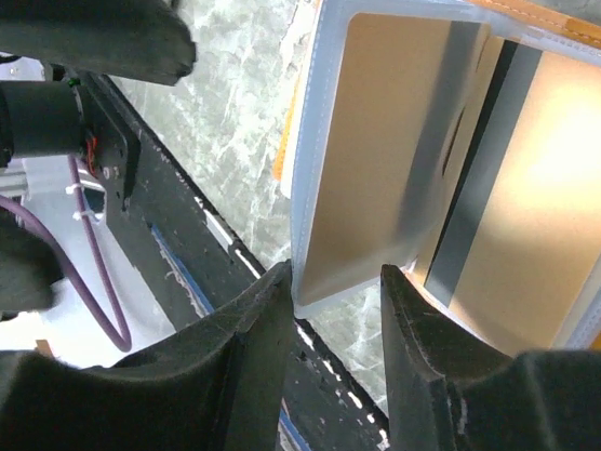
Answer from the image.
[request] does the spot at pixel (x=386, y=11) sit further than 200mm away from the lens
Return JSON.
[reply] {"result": false}
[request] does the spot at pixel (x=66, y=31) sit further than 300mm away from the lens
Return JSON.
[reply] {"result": false}
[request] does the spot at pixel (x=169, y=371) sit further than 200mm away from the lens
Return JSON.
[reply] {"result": false}
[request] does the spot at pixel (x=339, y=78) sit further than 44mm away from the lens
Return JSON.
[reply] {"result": true}
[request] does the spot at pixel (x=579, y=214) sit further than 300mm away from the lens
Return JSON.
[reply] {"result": false}
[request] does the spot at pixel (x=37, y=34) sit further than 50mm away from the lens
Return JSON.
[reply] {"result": true}
